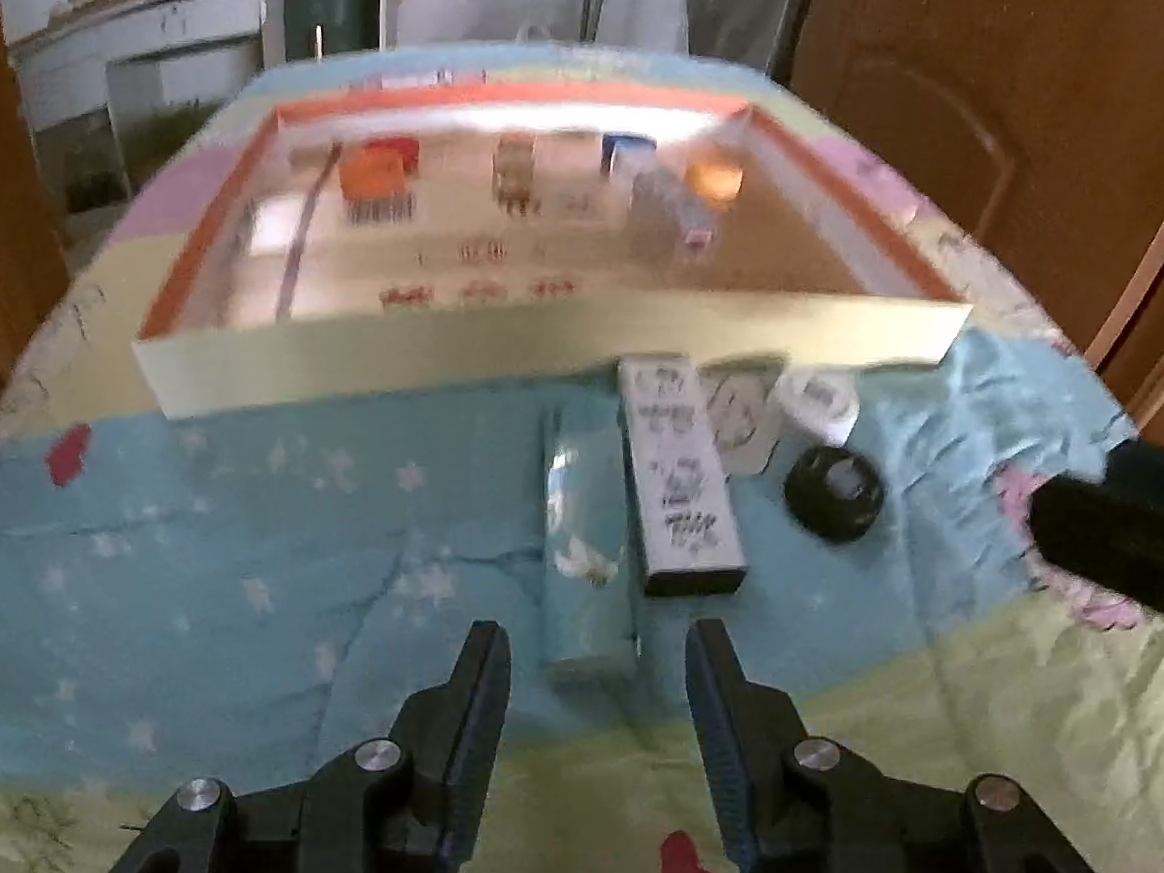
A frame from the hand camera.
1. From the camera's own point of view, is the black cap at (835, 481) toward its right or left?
right
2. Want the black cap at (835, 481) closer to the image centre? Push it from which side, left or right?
right
